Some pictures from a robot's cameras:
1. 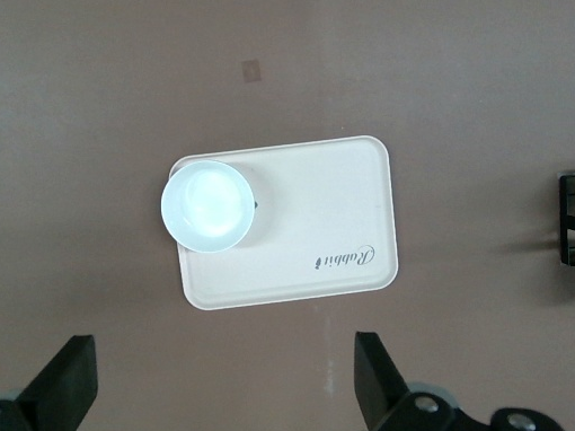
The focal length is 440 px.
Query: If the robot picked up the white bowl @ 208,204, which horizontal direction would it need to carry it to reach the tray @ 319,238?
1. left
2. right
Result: 2
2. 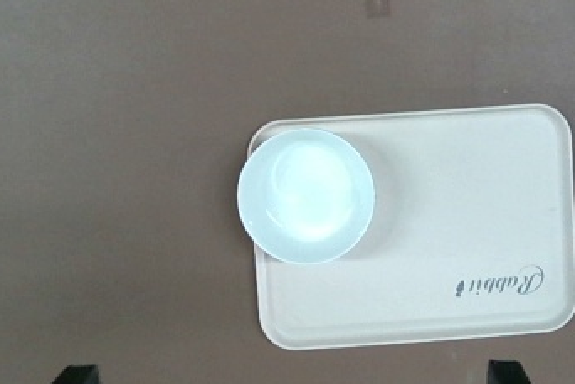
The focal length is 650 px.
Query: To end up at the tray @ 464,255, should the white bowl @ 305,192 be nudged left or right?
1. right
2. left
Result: 1
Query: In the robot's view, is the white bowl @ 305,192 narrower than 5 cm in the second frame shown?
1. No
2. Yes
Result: 1
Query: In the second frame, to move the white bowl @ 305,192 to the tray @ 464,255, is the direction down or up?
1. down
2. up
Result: 1
